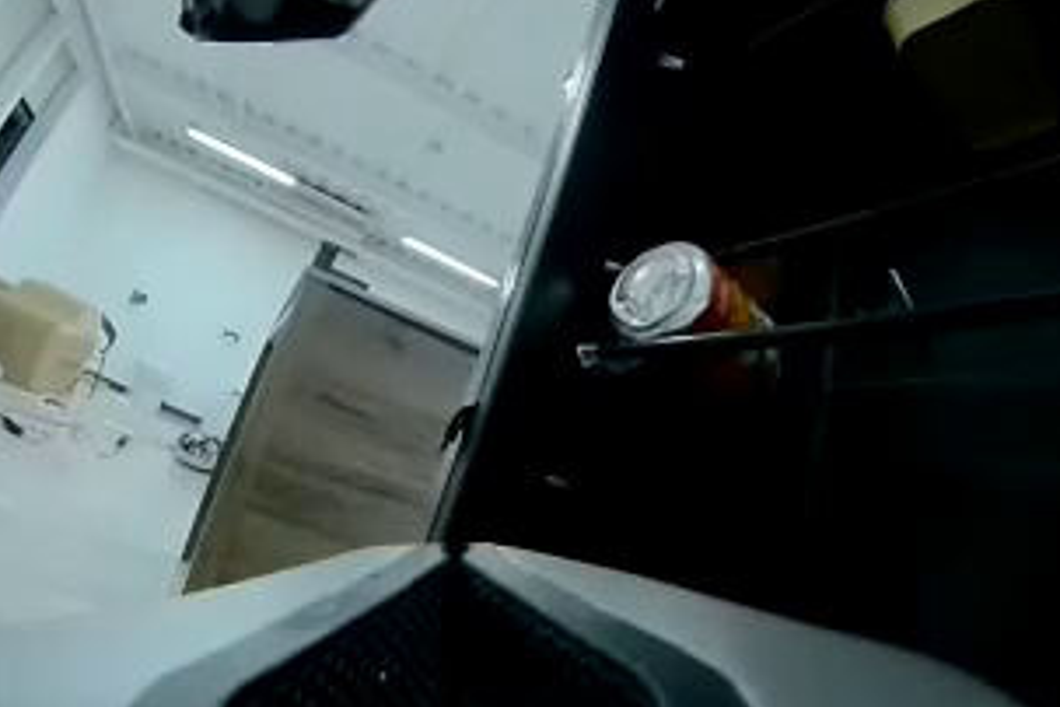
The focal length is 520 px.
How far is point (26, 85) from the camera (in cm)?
188.1
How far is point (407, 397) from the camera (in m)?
0.840
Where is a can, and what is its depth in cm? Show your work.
Pixel: (676, 299)
Opposite edges: (608, 297), (741, 284)
Size in the image = sqrt((741 - 608)^2 + (297 - 284)^2) = 134 px
Physical size ≈ 7.0 cm
Distance = focal length * physical size / size in the image = 520 * 7.0 / 134 = 27.2 cm
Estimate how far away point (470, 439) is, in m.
0.275
